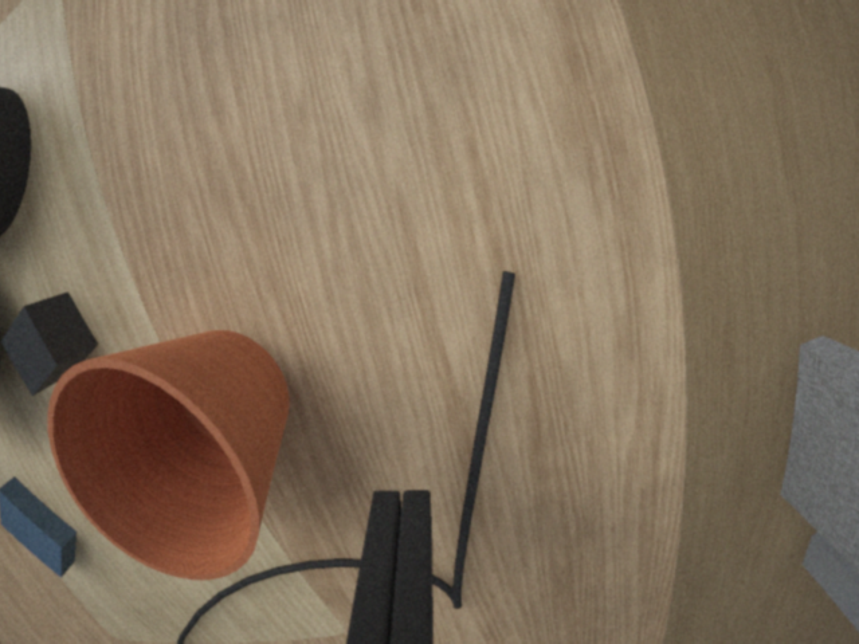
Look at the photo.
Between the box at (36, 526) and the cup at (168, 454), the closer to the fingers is the cup.
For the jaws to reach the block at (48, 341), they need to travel 18.0 cm to the left, 4.8 cm up and 3.4 cm forward.
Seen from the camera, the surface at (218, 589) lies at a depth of 23.9 cm.
